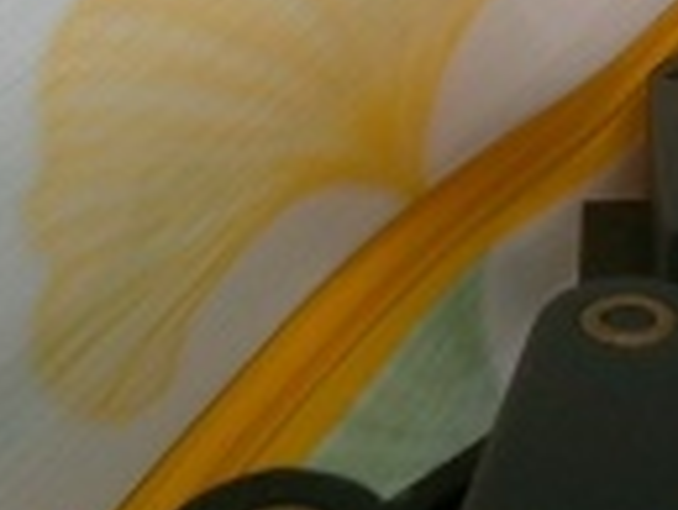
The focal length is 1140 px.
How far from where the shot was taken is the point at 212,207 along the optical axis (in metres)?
0.099

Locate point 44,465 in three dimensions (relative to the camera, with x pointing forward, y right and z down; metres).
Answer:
(0.098, -0.022, 0.016)

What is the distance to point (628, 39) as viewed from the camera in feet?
0.361

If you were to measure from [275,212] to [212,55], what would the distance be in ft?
0.046

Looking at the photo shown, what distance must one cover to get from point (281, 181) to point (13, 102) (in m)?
0.021

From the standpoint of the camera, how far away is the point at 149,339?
0.326ft

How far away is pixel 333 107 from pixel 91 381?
0.029 metres

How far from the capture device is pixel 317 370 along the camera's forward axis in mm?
102

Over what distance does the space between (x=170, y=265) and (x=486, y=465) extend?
4.2 centimetres

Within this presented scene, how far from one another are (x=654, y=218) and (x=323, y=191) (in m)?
0.029

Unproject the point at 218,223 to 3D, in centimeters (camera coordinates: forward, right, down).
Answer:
(9.9, -0.9, -0.3)

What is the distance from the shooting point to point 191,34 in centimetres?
9.6

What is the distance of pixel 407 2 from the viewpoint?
0.099 m

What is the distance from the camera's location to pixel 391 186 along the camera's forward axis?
0.340 ft

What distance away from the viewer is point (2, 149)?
0.095 m

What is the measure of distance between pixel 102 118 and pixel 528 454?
4.8 cm

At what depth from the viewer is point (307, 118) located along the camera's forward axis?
99 mm

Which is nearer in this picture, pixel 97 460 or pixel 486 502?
pixel 486 502

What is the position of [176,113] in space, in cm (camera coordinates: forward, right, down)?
(9.6, -1.2, -1.1)
